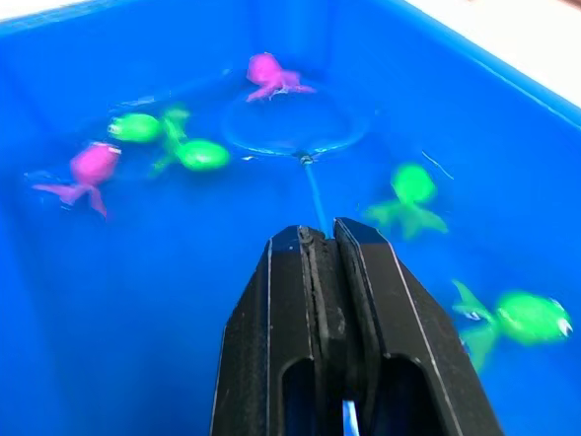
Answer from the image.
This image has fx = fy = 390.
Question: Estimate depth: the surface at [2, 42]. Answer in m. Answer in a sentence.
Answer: It's about 0.164 metres away.

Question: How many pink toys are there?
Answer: There are two pink toys.

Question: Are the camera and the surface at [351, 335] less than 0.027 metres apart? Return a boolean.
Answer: False

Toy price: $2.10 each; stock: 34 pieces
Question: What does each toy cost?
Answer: $2.10

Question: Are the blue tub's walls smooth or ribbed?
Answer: Smooth

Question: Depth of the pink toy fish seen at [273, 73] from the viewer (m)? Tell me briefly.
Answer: Somewhere near 0.227 metres.

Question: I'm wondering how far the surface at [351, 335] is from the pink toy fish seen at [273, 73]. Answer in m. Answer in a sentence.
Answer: It comes to 0.195 metres.

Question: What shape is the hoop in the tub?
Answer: Round, like a ring

